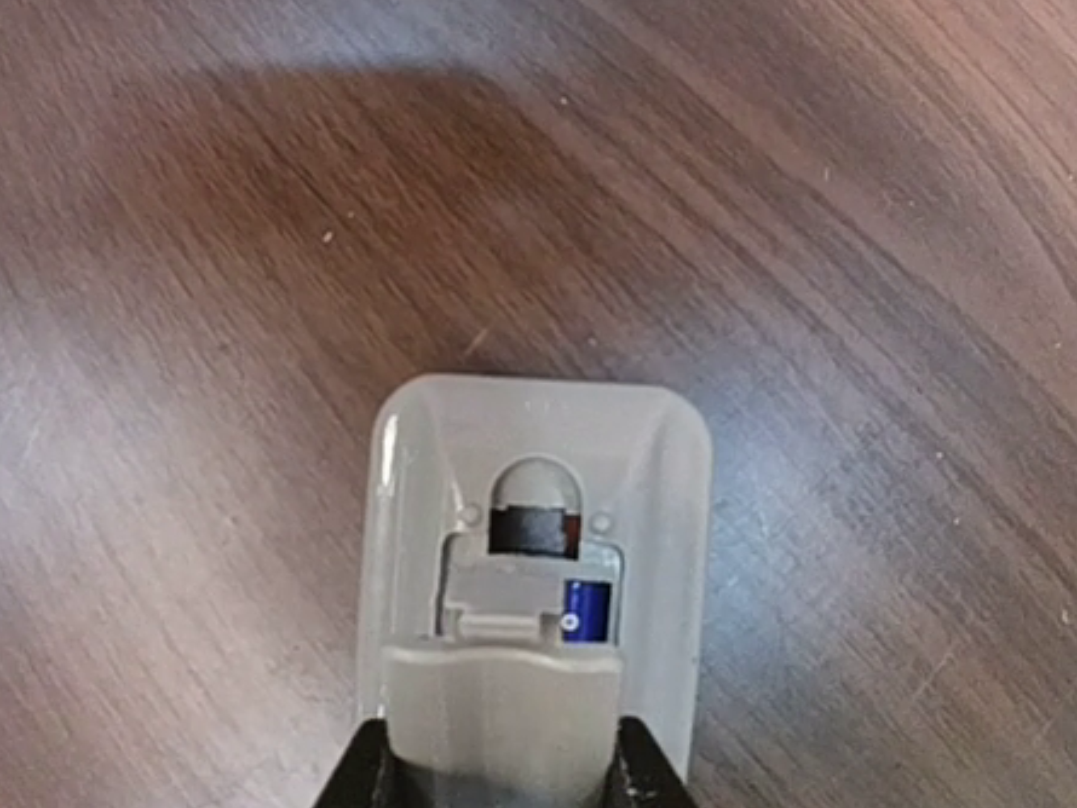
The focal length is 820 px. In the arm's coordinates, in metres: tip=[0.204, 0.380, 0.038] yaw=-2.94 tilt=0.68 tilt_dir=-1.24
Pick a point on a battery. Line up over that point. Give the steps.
Battery: at (586, 601)
Spot straight below the gripper: (501, 759)
Gap right in the image ≈ 0.010 m
Gap up in the image ≈ 0.020 m
Image right, in the arm's axes = (cos(yaw), sin(yaw)) = (cos(-2.94), sin(-2.94)) = (-0.980, -0.200)
Image up, in the arm's axes = (-sin(yaw), cos(yaw)) = (0.200, -0.980)
Move = gap right × image right + gap up × image up = 0.010 × (-0.980, -0.200) + 0.020 × (0.200, -0.980) = (-0.006, -0.022) m
Target = tip + move = (0.204, 0.380) + (-0.006, -0.022) = (0.198, 0.358) m
Length of the move = √((-0.006)² + (-0.022)²) = 0.023 m
Lined up before the move (within 0.02 m)? 0.023 ≥ 0.02, so no
